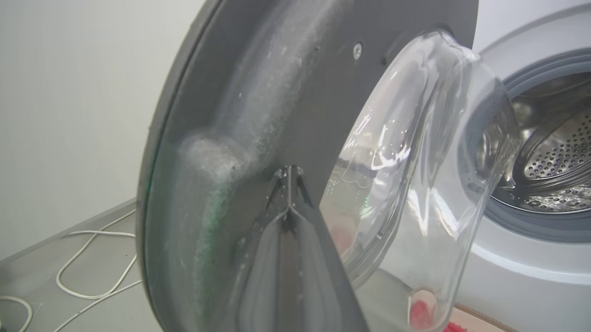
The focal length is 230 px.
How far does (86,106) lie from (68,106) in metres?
0.04

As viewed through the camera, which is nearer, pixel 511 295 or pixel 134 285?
pixel 511 295

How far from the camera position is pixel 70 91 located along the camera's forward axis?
554mm

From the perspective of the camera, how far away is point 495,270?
18.34 inches

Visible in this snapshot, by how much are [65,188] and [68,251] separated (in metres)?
0.24

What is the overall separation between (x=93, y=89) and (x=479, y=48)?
865 millimetres

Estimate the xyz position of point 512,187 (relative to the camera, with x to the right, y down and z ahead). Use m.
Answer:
(0.449, 0.056, 0.444)

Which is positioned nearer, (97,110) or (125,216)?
(97,110)

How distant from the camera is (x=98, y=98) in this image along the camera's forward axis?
602 millimetres

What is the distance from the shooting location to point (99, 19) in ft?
1.74

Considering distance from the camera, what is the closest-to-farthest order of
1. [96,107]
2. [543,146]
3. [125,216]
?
[543,146]
[96,107]
[125,216]

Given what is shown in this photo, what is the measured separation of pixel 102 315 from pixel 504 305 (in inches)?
37.84

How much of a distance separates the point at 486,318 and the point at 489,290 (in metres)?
0.07

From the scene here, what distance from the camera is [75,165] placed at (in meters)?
0.63

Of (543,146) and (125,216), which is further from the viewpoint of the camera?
(125,216)

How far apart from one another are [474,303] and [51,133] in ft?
3.73

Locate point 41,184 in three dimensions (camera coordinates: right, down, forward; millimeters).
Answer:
(-678, 67, 583)

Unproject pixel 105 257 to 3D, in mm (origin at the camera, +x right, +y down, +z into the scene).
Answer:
(-590, 308, 697)

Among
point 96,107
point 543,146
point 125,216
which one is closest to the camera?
point 543,146

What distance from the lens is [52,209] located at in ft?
2.05

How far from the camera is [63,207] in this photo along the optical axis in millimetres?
643

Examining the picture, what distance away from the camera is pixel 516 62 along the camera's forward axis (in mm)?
353

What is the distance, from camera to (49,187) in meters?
0.60
